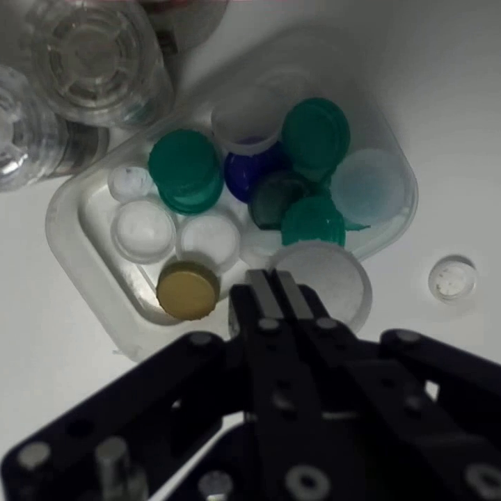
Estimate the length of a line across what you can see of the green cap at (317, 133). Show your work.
Actual size ≈ 4.1 cm
Edges: (293, 164), (338, 107)
Apparent size = √((338 - 293)² + (164 - 107)²) = 73 px
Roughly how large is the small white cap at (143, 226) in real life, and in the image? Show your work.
Actual size ≈ 4.1 cm
Edges: (143, 199), (143, 264)
Apparent size = 264 - 199 = 65 px
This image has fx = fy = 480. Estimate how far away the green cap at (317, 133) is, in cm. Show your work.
Depth = focal length × actual size / apparent size = 480 × 4.1 / 73 = 27.0 cm
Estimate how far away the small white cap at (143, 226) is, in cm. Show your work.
Depth = focal length × actual size / apparent size = 480 × 4.1 / 65 = 30.3 cm
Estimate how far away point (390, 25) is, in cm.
27.4
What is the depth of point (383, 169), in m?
0.248
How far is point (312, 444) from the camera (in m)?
0.078
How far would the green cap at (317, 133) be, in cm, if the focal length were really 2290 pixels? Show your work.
Depth = focal length × actual size / apparent size = 2290 × 4.1 / 73 = 128.6 cm
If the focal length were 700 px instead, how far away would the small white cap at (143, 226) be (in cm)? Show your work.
Depth = focal length × actual size / apparent size = 700 × 4.1 / 65 = 44.2 cm
